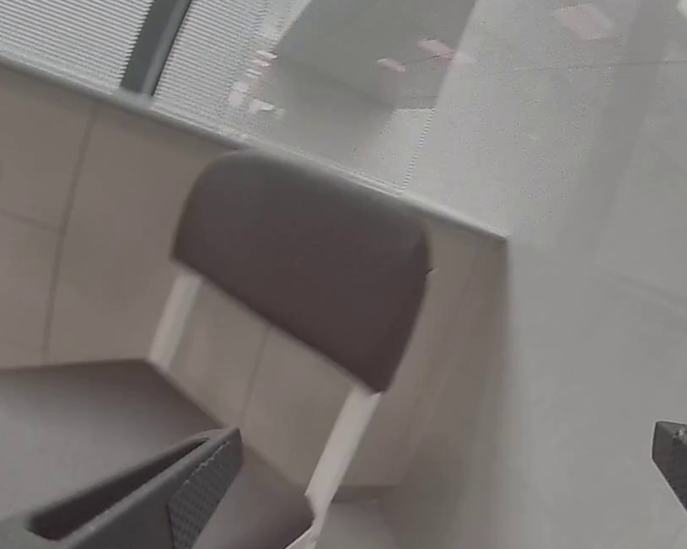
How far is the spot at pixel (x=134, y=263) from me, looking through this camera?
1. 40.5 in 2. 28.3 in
2

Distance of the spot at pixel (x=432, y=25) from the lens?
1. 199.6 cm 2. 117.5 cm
2

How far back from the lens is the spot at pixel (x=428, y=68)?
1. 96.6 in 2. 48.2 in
2

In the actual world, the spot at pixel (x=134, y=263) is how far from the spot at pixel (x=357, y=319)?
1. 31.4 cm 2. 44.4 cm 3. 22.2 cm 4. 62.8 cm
2

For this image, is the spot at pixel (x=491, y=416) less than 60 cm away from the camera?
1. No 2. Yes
1

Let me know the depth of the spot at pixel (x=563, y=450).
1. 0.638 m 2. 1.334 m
1

